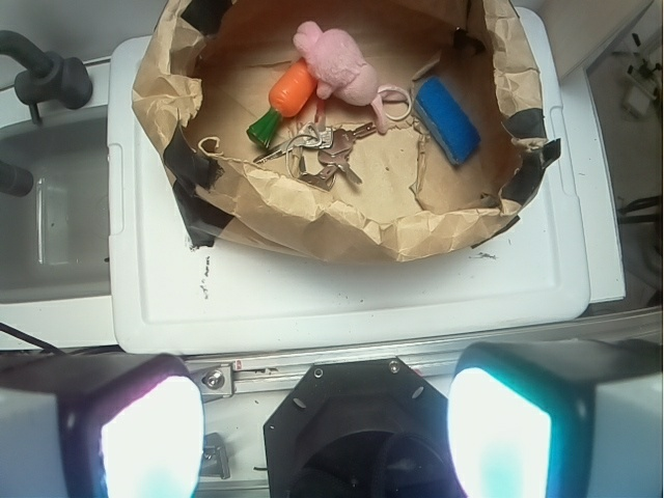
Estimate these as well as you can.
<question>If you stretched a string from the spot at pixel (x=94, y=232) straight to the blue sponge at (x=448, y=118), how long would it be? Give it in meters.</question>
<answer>Around 0.342m</answer>
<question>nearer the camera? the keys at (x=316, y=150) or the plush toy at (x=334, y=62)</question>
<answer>The plush toy</answer>
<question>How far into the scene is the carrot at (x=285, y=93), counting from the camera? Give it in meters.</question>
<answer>Around 0.277m</answer>
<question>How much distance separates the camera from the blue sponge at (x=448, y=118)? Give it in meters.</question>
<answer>Around 0.274m</answer>
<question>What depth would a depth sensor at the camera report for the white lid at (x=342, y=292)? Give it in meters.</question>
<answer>Around 0.287m</answer>
